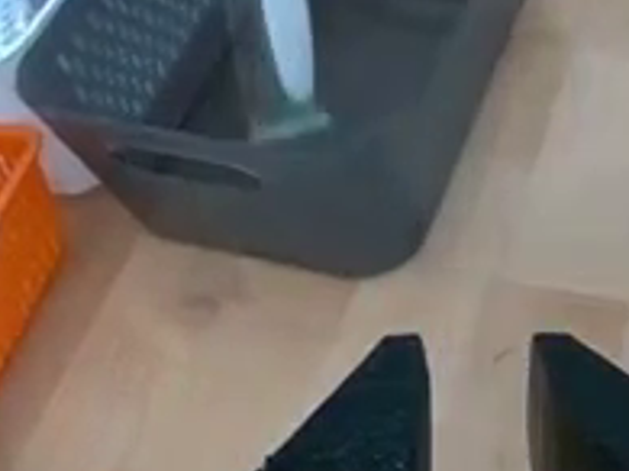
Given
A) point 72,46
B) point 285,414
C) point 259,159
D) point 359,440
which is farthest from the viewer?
point 72,46

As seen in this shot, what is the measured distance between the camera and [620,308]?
33.6 centimetres

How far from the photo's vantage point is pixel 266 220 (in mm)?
347

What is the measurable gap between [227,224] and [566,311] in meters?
0.118

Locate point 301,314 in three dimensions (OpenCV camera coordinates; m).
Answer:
(-0.004, 0.027, 0.369)

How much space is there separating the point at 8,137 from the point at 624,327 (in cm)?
22.4

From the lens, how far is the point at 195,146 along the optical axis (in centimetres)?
32.5

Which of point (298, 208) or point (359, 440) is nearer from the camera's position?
point (359, 440)

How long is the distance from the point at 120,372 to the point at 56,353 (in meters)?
0.030

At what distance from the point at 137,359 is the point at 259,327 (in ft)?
0.150

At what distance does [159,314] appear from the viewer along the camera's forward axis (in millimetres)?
386

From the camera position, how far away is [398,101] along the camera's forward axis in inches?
16.19

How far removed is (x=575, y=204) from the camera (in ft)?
1.191

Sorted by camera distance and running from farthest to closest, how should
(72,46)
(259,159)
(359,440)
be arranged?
(72,46), (259,159), (359,440)

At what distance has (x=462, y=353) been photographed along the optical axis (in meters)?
0.343

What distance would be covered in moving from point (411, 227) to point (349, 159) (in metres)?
0.053

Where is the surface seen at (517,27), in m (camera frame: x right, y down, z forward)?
(0.083, -0.085, 0.418)

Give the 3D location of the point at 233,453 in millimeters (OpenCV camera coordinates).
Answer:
(-26, 71, 346)

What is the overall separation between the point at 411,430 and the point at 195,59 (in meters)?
0.378

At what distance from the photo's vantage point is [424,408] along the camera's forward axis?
0.088 m

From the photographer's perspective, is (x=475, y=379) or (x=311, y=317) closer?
(x=475, y=379)

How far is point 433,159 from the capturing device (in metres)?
0.352
